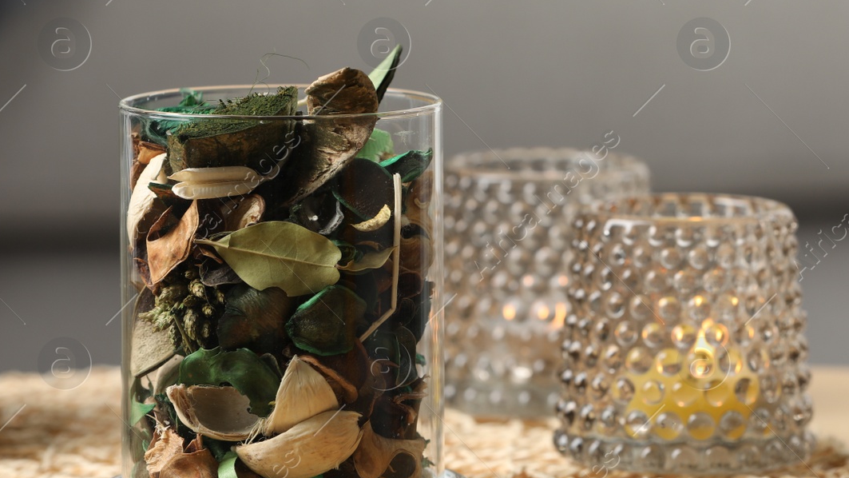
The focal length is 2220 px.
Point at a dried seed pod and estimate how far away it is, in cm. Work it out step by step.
Pixel: (333, 129)
Edge pixels: (298, 200), (359, 71)
Size in the image = sqrt((359 - 298)^2 + (200 - 71)^2) = 143 px
True size ≈ 3.9 cm
Depth = focal length * true size / size in the image = 2220 * 3.9 / 143 = 60.5 cm
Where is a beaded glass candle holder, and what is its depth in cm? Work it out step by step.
Pixel: (686, 336)
Edge pixels: (684, 470), (686, 193)
Size in the image = sqrt((686 - 684)^2 + (470 - 193)^2) = 277 px
True size ≈ 8.7 cm
Depth = focal length * true size / size in the image = 2220 * 8.7 / 277 = 69.7 cm
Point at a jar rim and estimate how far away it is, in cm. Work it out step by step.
Pixel: (172, 93)
Edge pixels: (119, 104), (441, 104)
Size in the image = 441 - 119 = 322 px
True size ≈ 9.4 cm
Depth = focal length * true size / size in the image = 2220 * 9.4 / 322 = 64.8 cm
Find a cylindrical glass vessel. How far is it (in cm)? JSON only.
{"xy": [281, 316], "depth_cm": 60.2}
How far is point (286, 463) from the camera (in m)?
0.601
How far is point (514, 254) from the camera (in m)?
0.798
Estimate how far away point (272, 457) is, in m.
0.601
